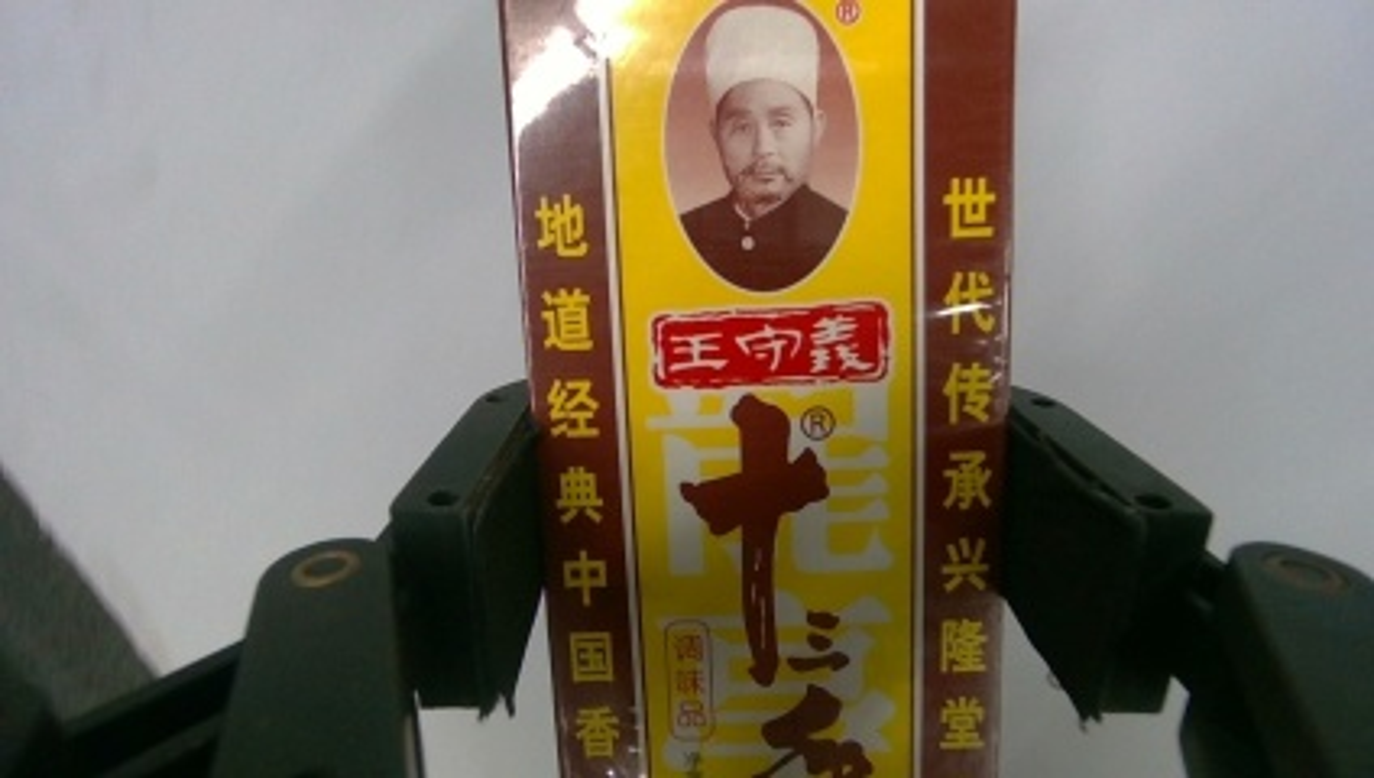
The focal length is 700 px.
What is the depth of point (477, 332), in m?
0.147
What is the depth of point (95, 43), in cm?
16.2
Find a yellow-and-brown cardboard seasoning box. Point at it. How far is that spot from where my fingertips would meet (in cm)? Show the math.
Where the fingertips would meet: at (751, 429), depth ≈ 11.2 cm
Yellow-and-brown cardboard seasoning box: at (759, 144), depth ≈ 7.2 cm
Forward = object depth − fingertip depth = 7.2 − 11.2 = -4.0 cm
Right of the fingertips ≈ -0.3 cm
Down from the fingertips ≈ -3.2 cm
Total distance = √(forward² + right² + down²) = √((-4.0)² + (-0.3)² + (-3.2)²) = 5.1 cm
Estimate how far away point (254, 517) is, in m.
0.160
